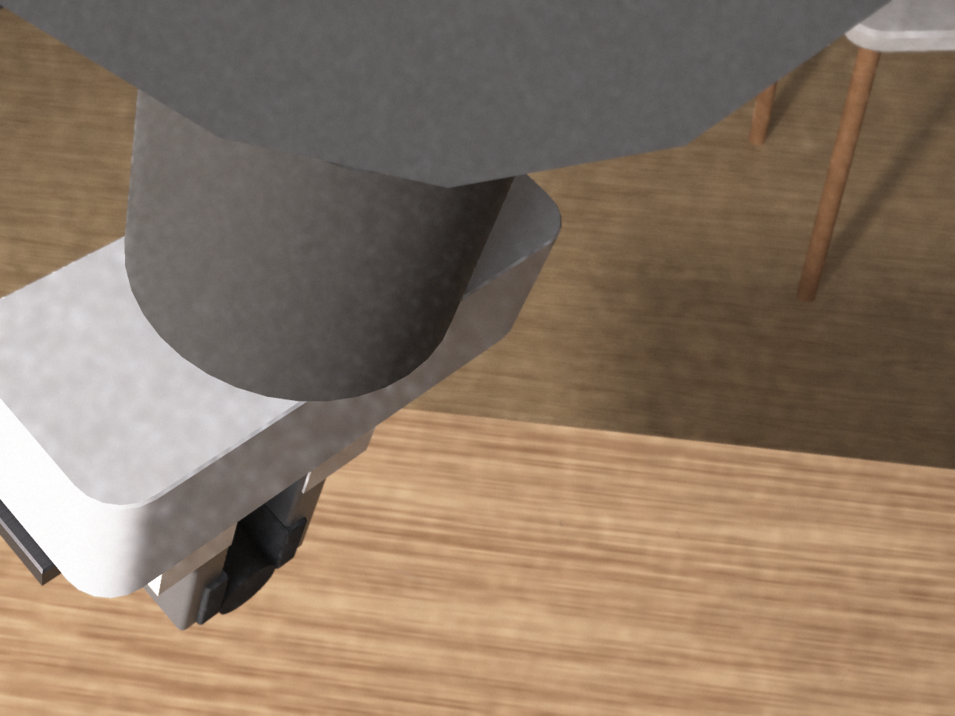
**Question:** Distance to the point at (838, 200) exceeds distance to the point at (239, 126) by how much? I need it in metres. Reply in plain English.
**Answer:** The point at (838, 200) sits 1.68 meters further back.

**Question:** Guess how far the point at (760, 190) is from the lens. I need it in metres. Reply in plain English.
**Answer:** That's 2.12 meters.

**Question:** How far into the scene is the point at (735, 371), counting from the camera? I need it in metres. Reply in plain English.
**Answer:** Looks like 1.85 meters.

